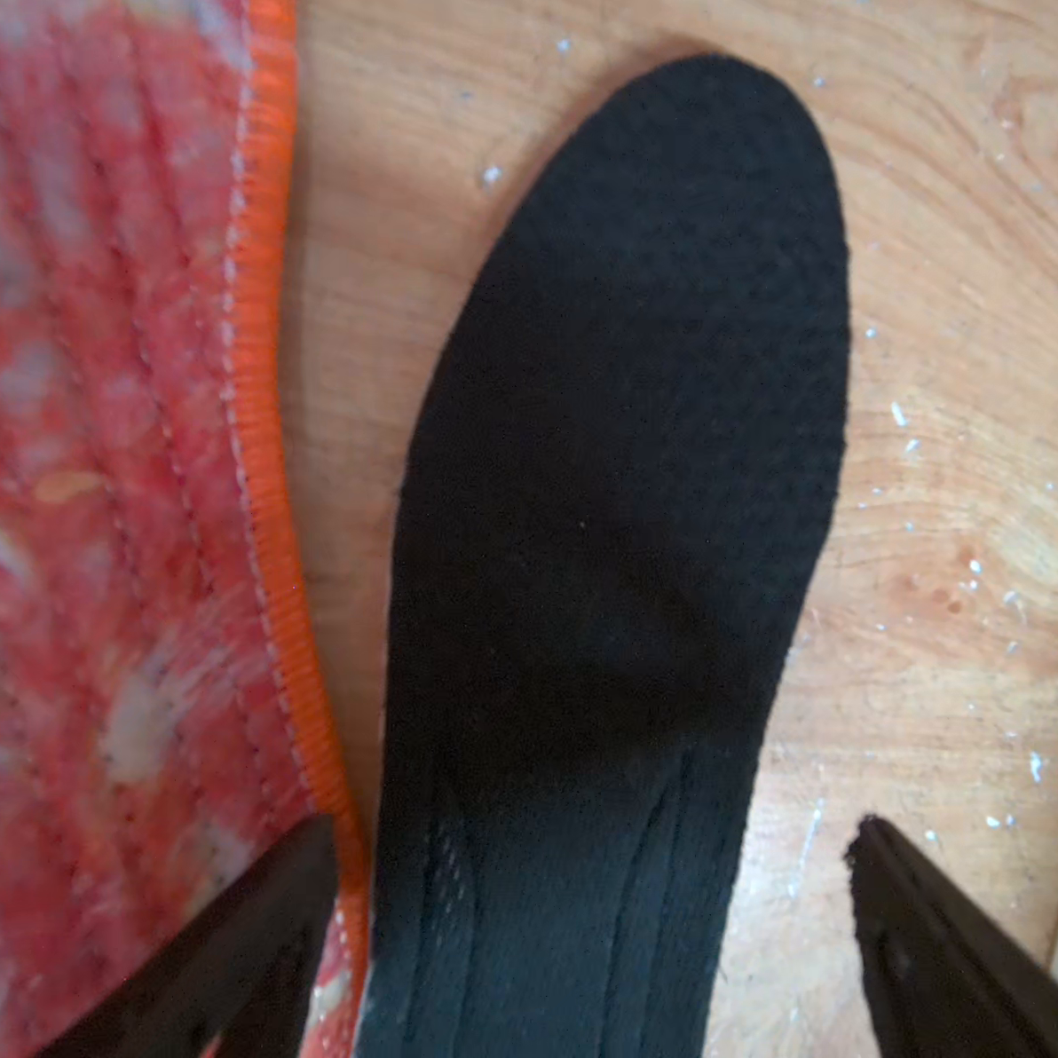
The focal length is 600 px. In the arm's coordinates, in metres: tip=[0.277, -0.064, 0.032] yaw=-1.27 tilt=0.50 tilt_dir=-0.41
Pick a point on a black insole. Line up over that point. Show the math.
Black insole: at (619, 475)
Where the gripper would land: (569, 816)
Error right in the picture ≈ 0.011 m
Error up in the picture ≈ 0.054 m
Picture right, in the arm's axes = (cos(yaw), sin(yaw)) = (cos(-1.27), sin(-1.27)) = (0.296, -0.955)
Picture up, in the arm's axes = (-sin(yaw), cos(yaw)) = (0.955, 0.296)
Move = error right × picture right + error up × picture up = 0.011 × (0.296, -0.955) + 0.054 × (0.955, 0.296) = (0.055, 0.005) m
New position = tip + move = (0.277, -0.064) + (0.055, 0.005) = (0.332, -0.059) m
Length of the move = √(0.055² + 0.005²) = 0.055 m
Lined up already (within 0.02 m)? 0.055 ≥ 0.02, so no
